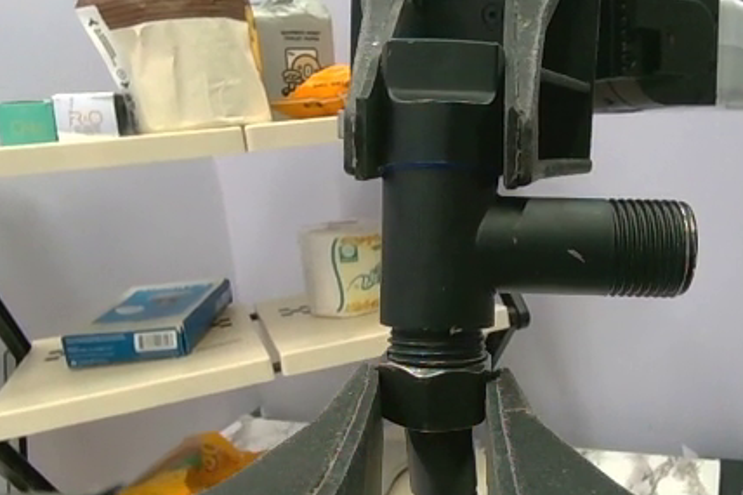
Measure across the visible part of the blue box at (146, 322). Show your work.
Real span ≈ 13.5 cm
Endpoints: (82, 330), (218, 315)
Span in pixels = √((218 − 82)² + (330 − 315)²) = 137 px
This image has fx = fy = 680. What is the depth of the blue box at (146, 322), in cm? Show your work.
Depth = focal length × real span / span in pixels = 680 × 13.5 / 137 = 67.0 cm
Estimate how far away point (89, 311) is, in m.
0.831
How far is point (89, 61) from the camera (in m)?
0.815
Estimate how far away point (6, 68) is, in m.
0.723
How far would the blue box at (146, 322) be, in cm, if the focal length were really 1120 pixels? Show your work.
Depth = focal length × real span / span in pixels = 1120 × 13.5 / 137 = 110.4 cm
